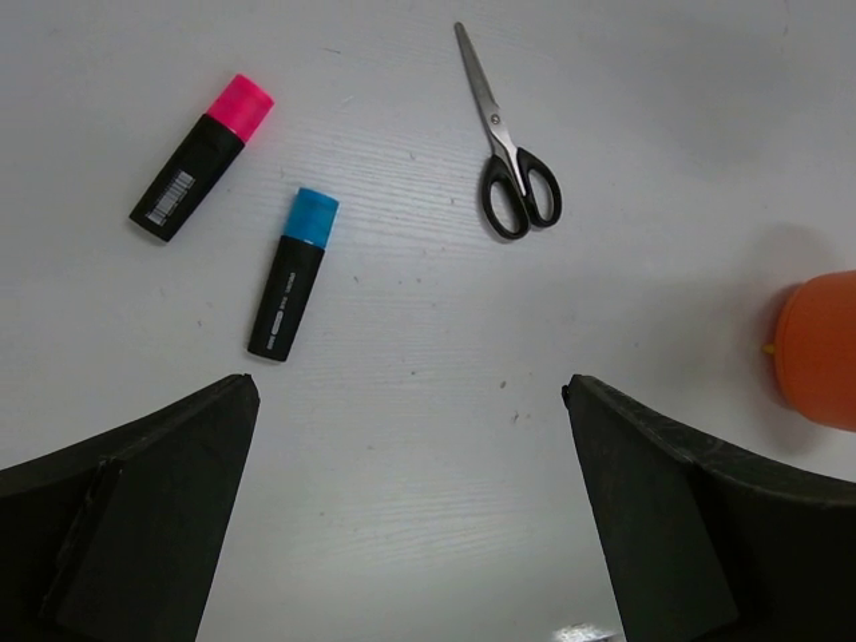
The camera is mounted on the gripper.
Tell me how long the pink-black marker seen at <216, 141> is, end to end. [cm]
10.4cm
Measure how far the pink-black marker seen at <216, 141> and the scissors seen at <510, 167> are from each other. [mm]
197mm
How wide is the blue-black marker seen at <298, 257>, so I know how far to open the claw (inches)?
1.0in
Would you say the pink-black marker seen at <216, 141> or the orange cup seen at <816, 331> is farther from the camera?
The orange cup
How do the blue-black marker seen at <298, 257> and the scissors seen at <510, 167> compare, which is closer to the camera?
The blue-black marker
